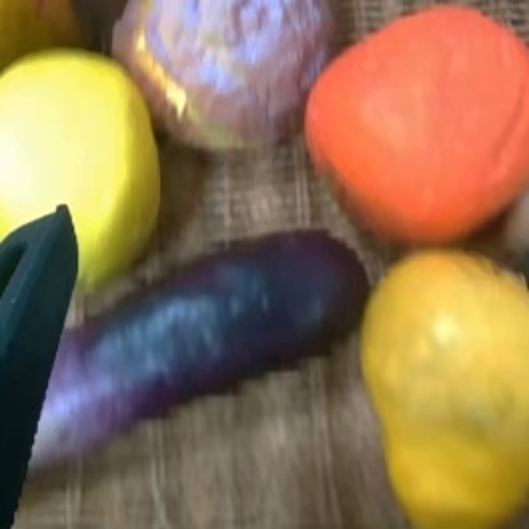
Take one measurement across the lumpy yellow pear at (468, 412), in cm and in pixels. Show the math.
Real size ≈ 8.2 cm
Edges: (410, 254), (510, 523)
Size in the image = √((510 - 410)² + (523 - 254)²) = 287 px
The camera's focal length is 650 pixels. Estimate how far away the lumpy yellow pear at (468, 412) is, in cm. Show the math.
Distance = focal length · real size / size in the image = 650 · 8.2 / 287 = 18.6 cm
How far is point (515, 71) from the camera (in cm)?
19.5
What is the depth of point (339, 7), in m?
0.27
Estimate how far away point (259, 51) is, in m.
0.21
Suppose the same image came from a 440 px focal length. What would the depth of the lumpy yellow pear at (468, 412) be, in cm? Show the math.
Distance = focal length · real size / size in the image = 440 · 8.2 / 287 = 12.6 cm
